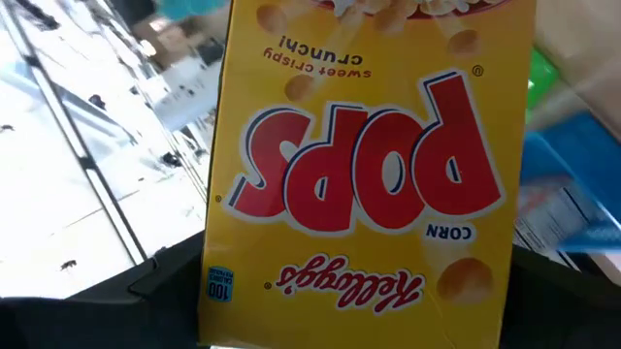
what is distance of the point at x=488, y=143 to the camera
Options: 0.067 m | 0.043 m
0.067 m
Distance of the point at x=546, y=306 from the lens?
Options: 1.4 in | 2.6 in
2.6 in
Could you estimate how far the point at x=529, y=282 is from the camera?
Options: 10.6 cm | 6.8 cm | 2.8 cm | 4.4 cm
6.8 cm
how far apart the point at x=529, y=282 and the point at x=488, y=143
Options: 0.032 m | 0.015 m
0.032 m
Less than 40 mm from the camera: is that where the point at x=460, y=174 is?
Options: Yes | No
No
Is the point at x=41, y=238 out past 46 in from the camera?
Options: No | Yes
Yes
